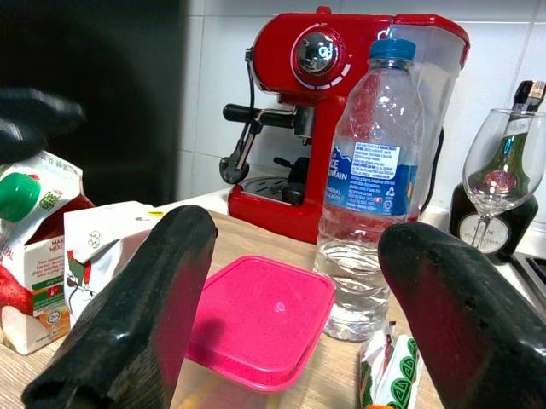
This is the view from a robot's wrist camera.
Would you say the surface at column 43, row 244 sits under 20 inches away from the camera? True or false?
True.
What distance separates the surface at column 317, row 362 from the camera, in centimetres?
23 centimetres.
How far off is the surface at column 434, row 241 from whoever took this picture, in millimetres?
78 millimetres.
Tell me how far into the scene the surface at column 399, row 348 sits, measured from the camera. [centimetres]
20 centimetres.
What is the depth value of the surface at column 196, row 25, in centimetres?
73 centimetres.
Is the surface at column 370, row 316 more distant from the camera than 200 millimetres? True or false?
True.
